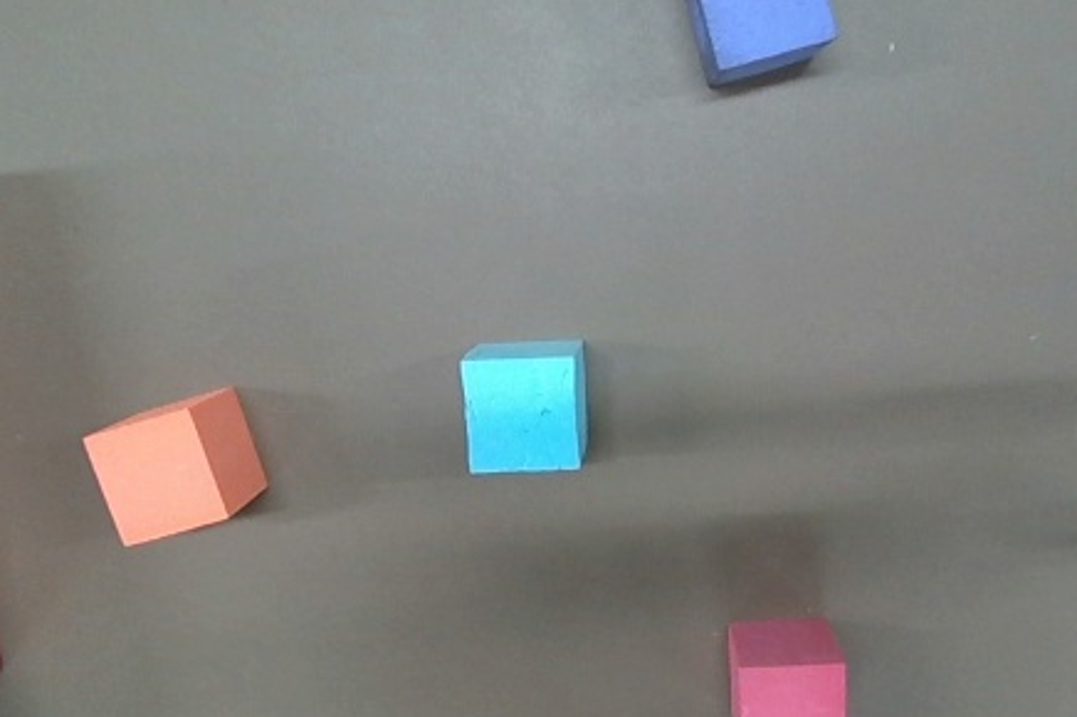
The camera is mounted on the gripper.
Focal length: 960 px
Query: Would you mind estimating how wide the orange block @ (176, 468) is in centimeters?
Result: 8 cm
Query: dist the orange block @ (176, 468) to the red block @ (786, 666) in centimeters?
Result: 34 cm
